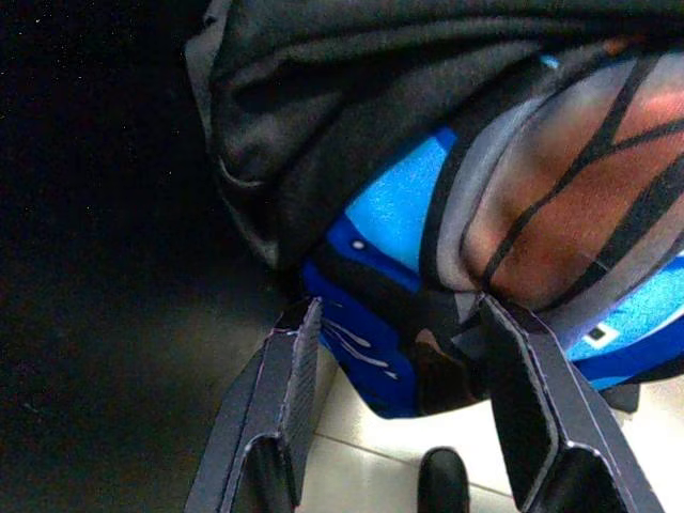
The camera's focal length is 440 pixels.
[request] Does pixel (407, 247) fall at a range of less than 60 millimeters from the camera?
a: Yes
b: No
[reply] b
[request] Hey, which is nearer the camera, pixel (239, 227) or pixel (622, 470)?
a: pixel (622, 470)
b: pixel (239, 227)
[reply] a
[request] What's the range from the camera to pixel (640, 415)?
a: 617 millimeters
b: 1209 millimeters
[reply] a
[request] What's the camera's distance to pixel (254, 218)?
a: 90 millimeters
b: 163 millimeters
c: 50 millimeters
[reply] b
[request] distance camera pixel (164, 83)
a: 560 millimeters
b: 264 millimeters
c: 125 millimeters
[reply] c
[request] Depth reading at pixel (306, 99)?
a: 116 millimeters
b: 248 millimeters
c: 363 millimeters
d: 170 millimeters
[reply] a
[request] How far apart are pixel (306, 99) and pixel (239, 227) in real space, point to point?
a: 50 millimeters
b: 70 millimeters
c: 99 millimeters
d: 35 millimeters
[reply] b
